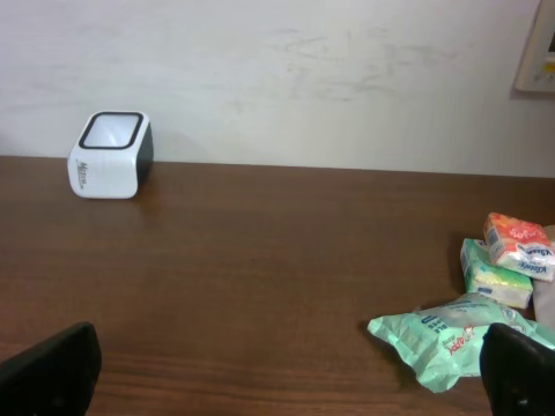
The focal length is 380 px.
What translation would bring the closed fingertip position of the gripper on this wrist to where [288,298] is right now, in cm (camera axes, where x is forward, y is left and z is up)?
(25.9, -0.9, -5.1)

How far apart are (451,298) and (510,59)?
0.38m

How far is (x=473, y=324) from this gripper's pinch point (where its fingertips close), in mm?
232

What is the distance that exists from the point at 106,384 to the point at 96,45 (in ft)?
1.57

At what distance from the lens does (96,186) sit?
502 millimetres

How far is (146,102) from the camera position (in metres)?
0.58

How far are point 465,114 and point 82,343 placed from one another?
0.61 metres

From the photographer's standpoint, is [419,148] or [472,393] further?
[419,148]

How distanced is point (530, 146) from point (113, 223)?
628mm

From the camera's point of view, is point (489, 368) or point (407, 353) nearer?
point (489, 368)

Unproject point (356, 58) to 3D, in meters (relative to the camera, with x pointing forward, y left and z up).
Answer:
(0.540, -0.115, 0.217)

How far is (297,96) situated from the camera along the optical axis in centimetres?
57.1

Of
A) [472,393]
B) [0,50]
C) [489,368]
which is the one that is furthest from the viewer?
[0,50]

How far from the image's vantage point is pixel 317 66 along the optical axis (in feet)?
1.80

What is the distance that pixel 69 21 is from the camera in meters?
0.53

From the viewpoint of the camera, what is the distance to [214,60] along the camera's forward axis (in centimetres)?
55.2

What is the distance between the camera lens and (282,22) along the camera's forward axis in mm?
523

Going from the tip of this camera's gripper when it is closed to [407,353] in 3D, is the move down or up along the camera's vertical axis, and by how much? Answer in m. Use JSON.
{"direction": "down", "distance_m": 0.072}

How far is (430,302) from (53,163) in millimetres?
596

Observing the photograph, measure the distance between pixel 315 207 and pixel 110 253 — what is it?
10.11 inches

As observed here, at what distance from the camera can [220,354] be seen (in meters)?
0.30

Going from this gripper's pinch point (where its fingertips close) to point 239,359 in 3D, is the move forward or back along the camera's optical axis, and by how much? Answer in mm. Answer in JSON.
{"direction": "forward", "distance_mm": 198}

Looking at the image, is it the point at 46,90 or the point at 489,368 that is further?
the point at 46,90

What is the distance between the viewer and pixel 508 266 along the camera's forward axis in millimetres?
348

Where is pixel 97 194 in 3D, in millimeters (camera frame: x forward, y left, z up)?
(507, 241, 18)

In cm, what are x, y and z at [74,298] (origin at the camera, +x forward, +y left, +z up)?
(34.7, 18.7, -8.4)

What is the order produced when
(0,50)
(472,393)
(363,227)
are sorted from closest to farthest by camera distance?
(472,393) < (363,227) < (0,50)
